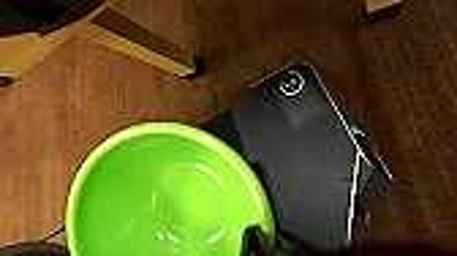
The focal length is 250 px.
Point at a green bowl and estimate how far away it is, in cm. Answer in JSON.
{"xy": [167, 197], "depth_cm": 17.2}
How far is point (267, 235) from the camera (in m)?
0.140
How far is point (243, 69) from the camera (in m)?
0.941
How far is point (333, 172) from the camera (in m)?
0.471
